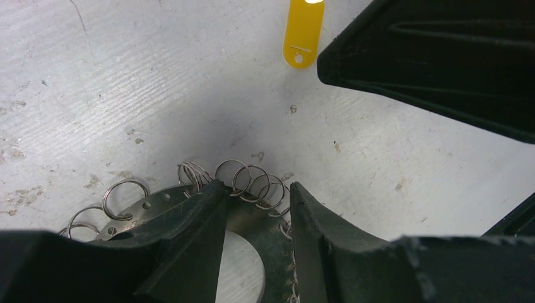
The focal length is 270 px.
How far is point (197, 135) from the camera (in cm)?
16.1
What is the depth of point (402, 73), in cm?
9.6
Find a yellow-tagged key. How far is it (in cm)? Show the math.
Location: (305, 14)
Endpoints: (285, 30), (319, 35)
Size in pixels = sqrt((319 - 285)**2 + (35 - 30)**2) = 34 px
Real size ~ 2.2 cm
Distance = focal length * real size / size in pixels = 270 * 2.2 / 34 = 17.5 cm
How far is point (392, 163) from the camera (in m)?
0.208
